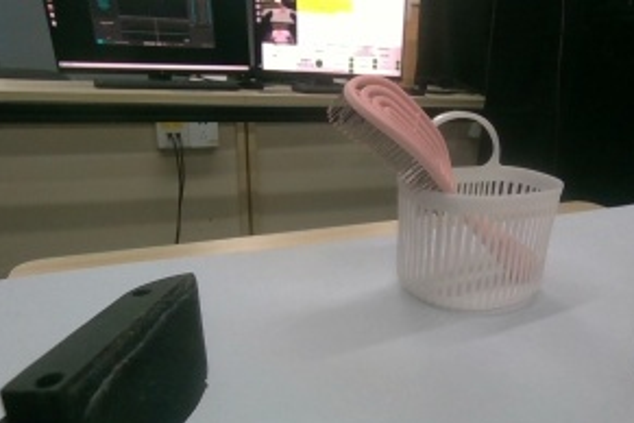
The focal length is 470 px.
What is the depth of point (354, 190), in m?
1.68
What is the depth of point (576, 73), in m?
1.21
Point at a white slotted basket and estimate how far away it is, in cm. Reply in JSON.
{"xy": [471, 232], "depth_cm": 34.2}
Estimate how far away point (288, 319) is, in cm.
34.5
